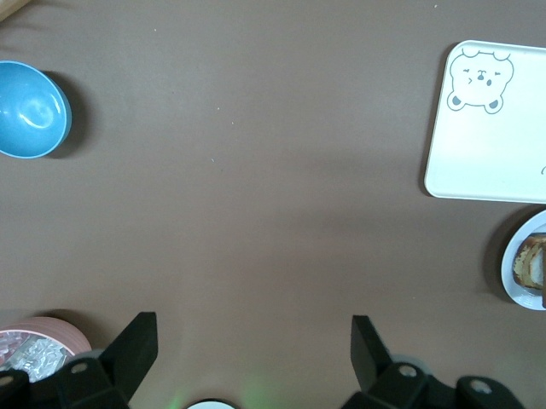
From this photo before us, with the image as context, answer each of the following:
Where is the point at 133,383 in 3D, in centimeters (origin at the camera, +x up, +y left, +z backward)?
(-6.8, 5.5, -12.8)

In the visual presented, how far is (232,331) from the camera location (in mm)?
652

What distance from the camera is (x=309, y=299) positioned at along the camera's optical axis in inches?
25.51

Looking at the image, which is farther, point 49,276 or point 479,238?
point 479,238

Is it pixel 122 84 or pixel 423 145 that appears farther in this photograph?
pixel 423 145

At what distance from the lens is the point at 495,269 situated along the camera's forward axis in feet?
2.19

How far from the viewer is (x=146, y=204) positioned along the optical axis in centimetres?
57.6

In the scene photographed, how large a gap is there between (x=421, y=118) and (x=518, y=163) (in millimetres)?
211

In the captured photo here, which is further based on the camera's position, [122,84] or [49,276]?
[49,276]

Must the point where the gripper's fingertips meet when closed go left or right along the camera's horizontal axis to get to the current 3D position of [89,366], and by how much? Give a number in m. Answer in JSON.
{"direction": "left", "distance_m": 0.050}

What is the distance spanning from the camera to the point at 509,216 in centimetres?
64.0

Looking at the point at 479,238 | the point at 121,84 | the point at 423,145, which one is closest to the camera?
the point at 121,84

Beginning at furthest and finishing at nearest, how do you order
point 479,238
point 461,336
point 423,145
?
1. point 461,336
2. point 479,238
3. point 423,145

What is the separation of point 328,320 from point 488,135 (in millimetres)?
458

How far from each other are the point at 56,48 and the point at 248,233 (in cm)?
42.2

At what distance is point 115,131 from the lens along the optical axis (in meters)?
0.54

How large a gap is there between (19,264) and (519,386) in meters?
1.07

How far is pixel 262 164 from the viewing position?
57.5cm

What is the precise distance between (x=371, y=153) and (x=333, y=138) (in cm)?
7.6

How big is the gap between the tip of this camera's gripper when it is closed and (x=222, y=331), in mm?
527

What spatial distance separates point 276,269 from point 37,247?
0.43m

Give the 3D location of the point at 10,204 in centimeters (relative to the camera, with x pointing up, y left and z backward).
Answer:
(0.6, 45.0, -55.7)

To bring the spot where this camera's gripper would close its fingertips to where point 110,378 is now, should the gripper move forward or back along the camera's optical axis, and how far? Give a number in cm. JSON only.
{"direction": "back", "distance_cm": 5.3}

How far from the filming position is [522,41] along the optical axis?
0.56m

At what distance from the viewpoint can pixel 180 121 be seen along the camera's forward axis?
54.7cm

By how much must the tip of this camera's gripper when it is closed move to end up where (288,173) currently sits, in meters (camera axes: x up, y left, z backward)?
(0.124, -0.033, -0.419)

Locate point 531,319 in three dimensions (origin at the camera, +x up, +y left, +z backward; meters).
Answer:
(-0.240, -0.548, -0.705)
